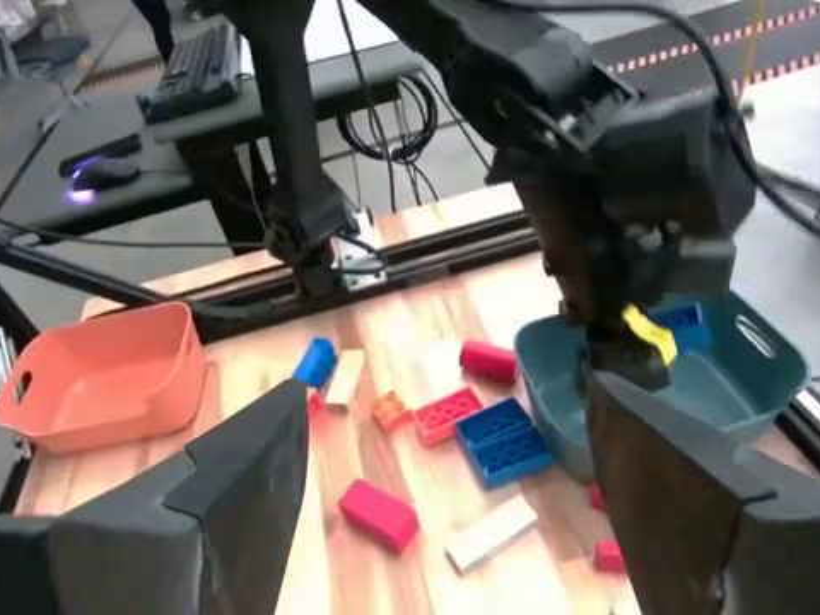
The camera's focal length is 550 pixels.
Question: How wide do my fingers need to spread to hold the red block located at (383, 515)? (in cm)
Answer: 3.6 cm.

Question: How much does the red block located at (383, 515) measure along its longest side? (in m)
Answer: 0.067 m.

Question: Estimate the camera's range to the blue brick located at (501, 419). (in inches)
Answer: 20.5 in.

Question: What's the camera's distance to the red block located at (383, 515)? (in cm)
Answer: 46.1 cm.

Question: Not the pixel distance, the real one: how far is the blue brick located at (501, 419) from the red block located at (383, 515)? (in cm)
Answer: 14.3 cm.

